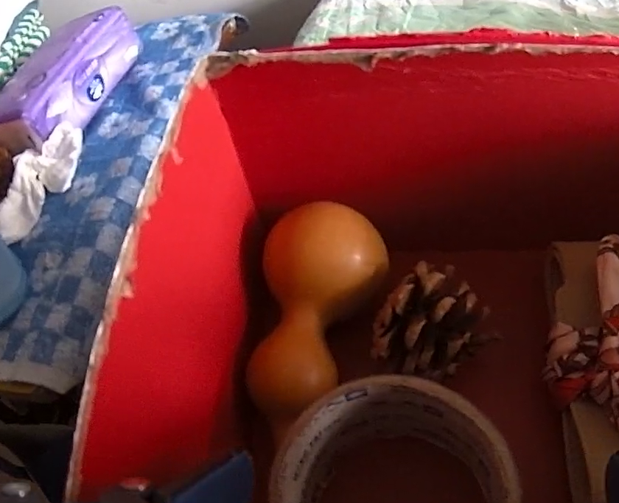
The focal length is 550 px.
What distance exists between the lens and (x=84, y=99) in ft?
1.512

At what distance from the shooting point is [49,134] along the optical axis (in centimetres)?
42.7

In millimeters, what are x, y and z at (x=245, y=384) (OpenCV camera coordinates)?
(-31, 60, 244)

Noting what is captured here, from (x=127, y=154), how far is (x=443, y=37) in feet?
1.017

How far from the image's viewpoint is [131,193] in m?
0.407

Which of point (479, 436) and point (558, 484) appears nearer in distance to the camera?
point (479, 436)

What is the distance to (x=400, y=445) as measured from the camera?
8.80 inches

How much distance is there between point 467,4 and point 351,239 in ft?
1.116

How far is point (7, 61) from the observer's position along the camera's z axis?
50.7 cm

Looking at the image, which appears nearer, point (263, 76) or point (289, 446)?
point (289, 446)

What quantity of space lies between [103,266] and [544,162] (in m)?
0.293

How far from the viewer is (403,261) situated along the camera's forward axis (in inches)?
11.18

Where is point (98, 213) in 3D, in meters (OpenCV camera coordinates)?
(-0.161, -0.031, 0.391)

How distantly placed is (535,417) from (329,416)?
0.097 m

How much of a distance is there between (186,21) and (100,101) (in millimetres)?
146

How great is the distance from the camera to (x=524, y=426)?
21.5 cm

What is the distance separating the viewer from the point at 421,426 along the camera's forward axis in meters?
0.206

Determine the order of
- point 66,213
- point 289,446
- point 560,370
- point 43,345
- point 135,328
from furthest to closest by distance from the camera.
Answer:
point 66,213
point 43,345
point 560,370
point 289,446
point 135,328

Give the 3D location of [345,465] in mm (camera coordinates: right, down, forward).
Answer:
(13, 92, 224)

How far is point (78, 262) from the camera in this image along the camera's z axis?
36.6 cm

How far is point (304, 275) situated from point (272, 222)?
0.177 feet

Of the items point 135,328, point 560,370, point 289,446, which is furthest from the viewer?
point 560,370

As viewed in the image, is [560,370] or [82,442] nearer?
[82,442]
